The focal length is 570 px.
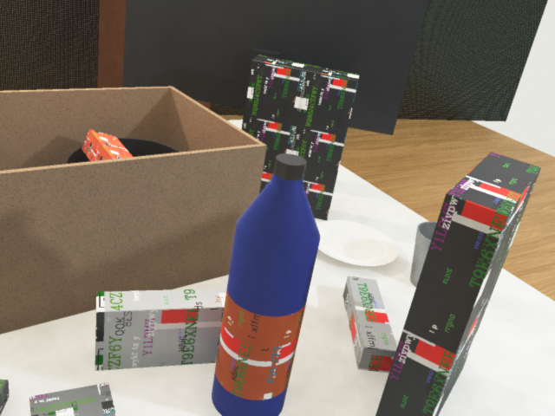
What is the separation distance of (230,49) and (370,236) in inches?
19.08

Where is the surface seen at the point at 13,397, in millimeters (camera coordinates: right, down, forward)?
(-293, 210, 636)

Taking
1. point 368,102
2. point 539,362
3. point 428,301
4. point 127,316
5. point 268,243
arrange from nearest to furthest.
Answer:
point 268,243, point 428,301, point 127,316, point 539,362, point 368,102

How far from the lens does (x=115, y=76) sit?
2.742 metres

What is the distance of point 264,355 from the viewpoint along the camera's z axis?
60.8 centimetres

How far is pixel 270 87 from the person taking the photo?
1063 millimetres

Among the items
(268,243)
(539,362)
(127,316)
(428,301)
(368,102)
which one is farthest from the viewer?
(368,102)

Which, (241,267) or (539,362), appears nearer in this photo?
(241,267)

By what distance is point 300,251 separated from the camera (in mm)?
558

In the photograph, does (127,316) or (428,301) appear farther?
(127,316)

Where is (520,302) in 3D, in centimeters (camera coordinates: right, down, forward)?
(42.1, 16.3, 99.3)

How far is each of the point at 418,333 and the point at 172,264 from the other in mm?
386

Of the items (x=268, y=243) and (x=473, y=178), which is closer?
(x=268, y=243)

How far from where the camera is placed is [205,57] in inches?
47.60

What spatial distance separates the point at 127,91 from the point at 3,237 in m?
0.410

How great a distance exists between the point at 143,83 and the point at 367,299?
2.314ft

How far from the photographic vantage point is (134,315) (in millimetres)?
668

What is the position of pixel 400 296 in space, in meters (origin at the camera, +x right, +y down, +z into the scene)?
(0.203, 0.147, 0.946)

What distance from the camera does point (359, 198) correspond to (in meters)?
1.286

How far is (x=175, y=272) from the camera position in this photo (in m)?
0.852

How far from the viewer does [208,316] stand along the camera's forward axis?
69.7 centimetres

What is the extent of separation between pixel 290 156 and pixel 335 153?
0.542 metres

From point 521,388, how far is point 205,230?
1.629ft
